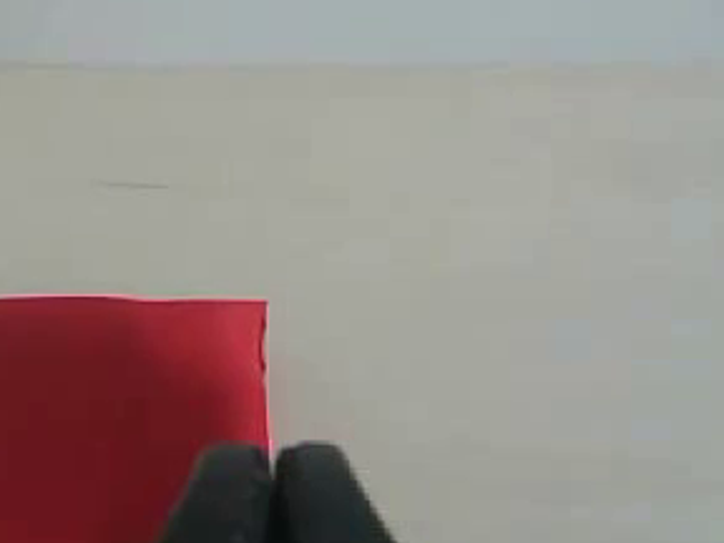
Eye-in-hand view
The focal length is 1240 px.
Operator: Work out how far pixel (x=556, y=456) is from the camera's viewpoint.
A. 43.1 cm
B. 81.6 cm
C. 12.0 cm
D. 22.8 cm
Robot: A.
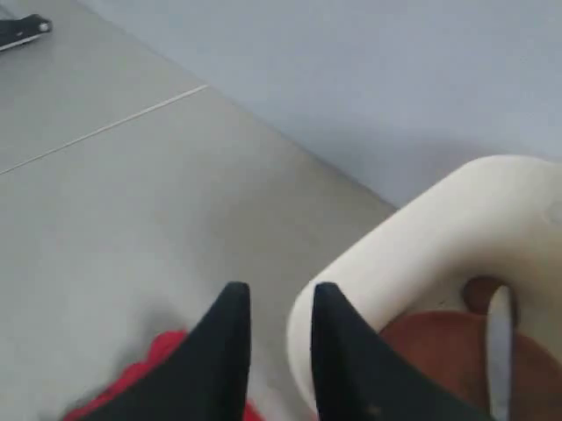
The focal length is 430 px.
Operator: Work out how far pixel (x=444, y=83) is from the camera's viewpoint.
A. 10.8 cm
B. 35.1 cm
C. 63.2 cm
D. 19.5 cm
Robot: B.
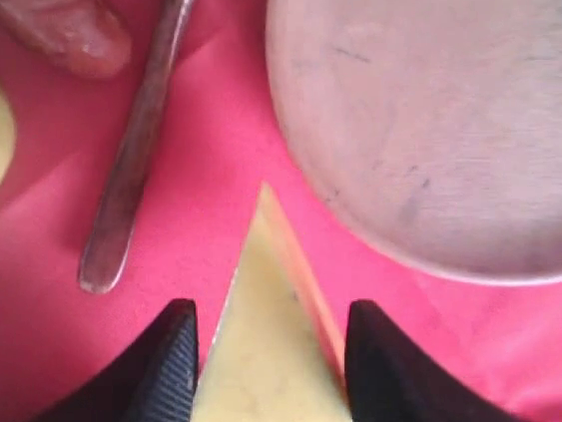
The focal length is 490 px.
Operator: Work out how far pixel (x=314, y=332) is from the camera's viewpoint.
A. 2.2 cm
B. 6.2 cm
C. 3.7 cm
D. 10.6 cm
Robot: D.
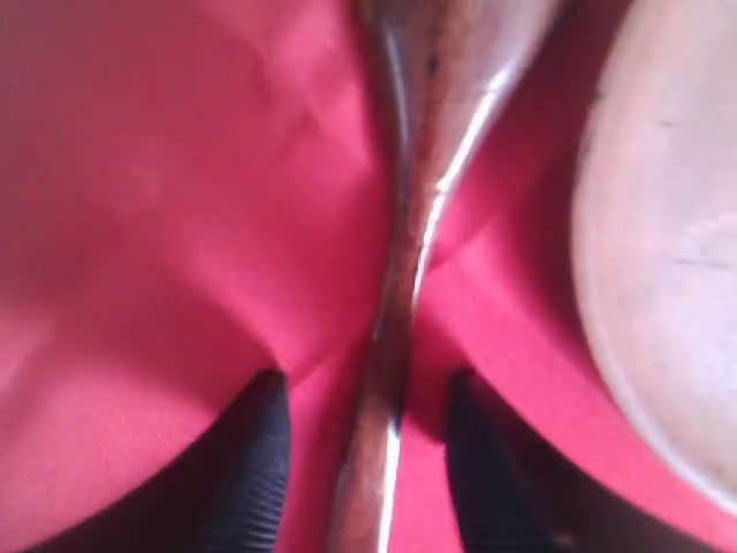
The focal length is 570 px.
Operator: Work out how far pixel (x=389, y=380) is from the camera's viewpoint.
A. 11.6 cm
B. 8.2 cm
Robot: A.
